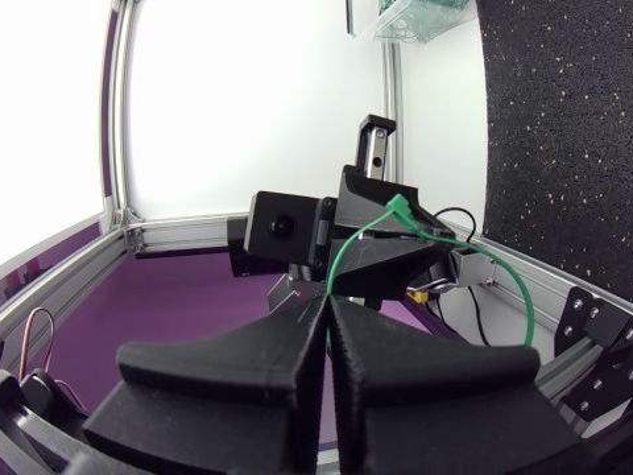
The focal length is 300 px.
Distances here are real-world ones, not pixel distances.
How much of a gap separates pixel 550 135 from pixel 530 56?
12.6cm

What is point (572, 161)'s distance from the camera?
27.1 centimetres

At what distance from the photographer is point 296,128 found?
0.744 meters

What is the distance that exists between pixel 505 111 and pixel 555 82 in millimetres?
114

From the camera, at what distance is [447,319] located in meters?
0.631

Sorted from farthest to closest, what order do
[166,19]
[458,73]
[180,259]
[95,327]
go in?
[180,259]
[95,327]
[166,19]
[458,73]

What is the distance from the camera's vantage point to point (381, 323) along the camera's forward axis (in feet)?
0.226

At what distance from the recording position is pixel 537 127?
32.1cm

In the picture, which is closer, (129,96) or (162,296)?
(129,96)

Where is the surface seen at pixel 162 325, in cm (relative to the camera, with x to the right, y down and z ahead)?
(-125.8, 72.6, 215.4)

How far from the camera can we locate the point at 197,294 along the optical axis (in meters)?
2.665

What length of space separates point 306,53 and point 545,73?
0.602 m

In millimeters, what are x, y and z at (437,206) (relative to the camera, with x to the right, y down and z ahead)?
(274, -69, 641)

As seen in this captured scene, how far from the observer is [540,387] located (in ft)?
0.563

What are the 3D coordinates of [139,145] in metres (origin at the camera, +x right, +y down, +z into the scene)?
(-0.470, -0.233, 0.664)

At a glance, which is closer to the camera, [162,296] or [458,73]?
[458,73]

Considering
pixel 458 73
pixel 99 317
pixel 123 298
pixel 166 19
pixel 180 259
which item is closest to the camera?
pixel 458 73

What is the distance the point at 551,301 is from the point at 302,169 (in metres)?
0.647

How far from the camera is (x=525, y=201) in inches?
14.60

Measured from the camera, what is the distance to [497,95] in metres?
0.385

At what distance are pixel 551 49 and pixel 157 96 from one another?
84.2 cm

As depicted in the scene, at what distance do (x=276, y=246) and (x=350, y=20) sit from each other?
631mm

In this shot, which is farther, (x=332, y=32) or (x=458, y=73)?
(x=332, y=32)
